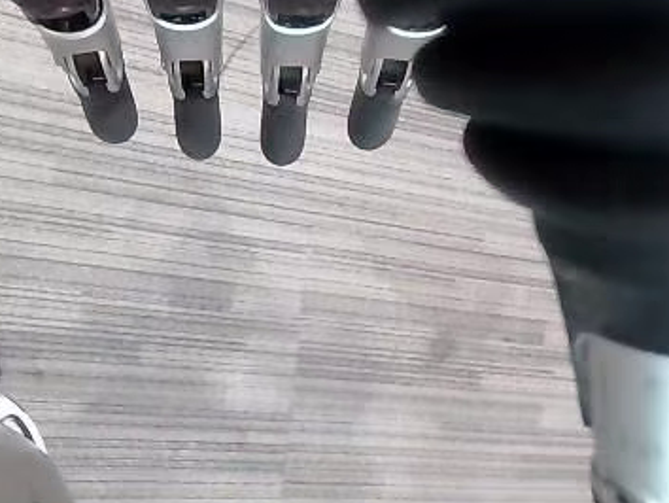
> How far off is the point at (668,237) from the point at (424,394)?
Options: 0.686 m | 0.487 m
0.686 m
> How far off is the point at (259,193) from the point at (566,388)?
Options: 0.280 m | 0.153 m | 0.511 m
0.511 m
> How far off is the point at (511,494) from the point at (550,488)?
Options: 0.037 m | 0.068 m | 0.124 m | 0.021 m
0.068 m
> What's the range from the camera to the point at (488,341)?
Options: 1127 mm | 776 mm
776 mm
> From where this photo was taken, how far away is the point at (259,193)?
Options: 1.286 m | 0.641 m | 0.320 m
0.641 m
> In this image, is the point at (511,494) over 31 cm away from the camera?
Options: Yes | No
Yes
